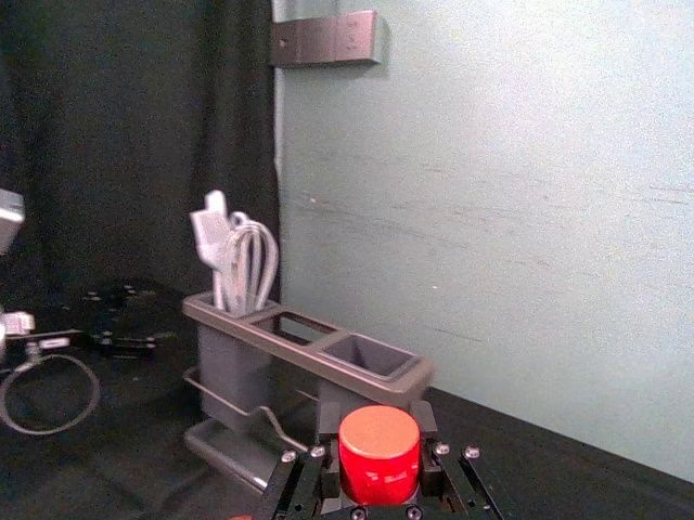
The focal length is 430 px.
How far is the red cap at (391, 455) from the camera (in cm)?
13.0
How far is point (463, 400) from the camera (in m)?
0.561
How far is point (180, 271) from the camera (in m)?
0.977
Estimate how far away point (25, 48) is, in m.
0.693
